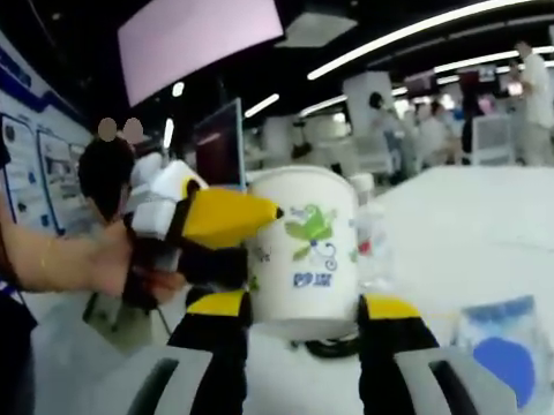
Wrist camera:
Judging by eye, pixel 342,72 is 474.6 cm from the camera.
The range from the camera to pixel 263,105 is 559.4 cm.
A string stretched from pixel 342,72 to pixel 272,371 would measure 572.6 cm.
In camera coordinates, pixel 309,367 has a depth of 24.3 cm.
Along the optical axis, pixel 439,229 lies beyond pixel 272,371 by 19.4 cm.
